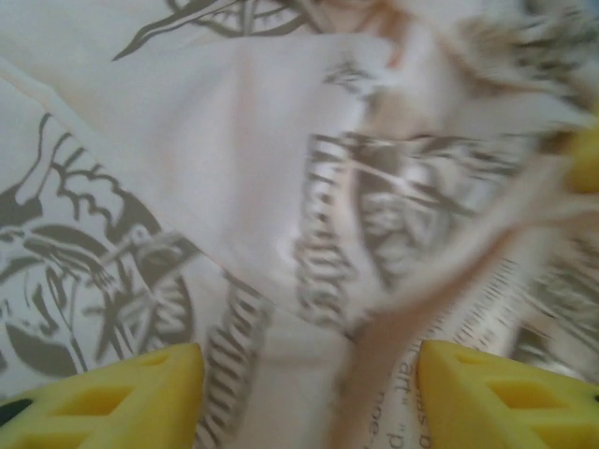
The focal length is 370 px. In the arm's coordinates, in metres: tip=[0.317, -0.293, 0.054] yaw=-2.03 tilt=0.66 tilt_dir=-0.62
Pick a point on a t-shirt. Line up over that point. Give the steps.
T-shirt: at (234, 168)
Going straight down, the gripper lands at: (302, 354)
Offset right in the image ≈ -0.022 m
Offset up in the image ≈ 0.055 m
Image right, in the arm's axes = (cos(yaw), sin(yaw)) = (cos(-2.03), sin(-2.03)) = (-0.443, -0.896)
Image up, in the arm's axes = (-sin(yaw), cos(yaw)) = (0.896, -0.443)
Move = offset right × image right + offset up × image up = -0.022 × (-0.443, -0.896) + 0.055 × (0.896, -0.443) = (0.059, -0.005) m
Goal = tip + move = (0.317, -0.293) + (0.059, -0.005) = (0.376, -0.298) m
Length of the move = √(0.059² + (-0.005)²) = 0.059 m
Lined up before moving (within 0.02 m)? 0.059 ≥ 0.02, so no
